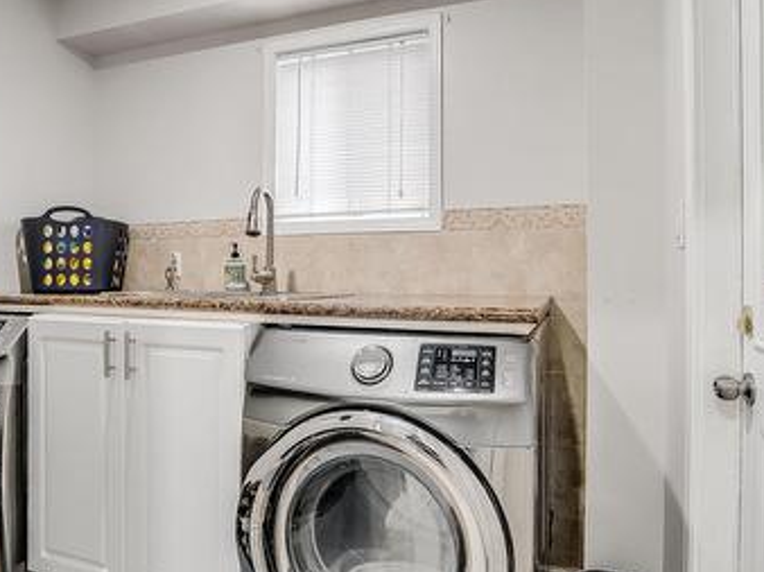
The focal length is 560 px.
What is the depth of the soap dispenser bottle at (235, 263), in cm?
231.6
